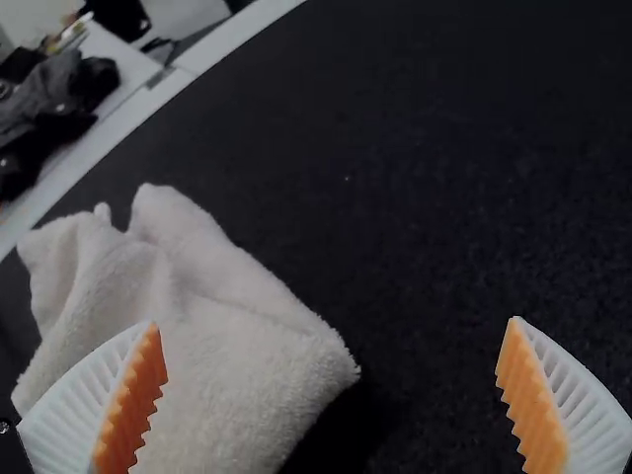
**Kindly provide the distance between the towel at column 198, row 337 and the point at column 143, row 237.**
111 mm

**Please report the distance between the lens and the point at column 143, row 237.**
294 mm

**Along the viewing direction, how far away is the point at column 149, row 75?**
726 mm

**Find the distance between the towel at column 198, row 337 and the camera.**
205 mm

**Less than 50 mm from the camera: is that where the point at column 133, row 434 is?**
No

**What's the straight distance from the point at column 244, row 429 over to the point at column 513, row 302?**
107 mm

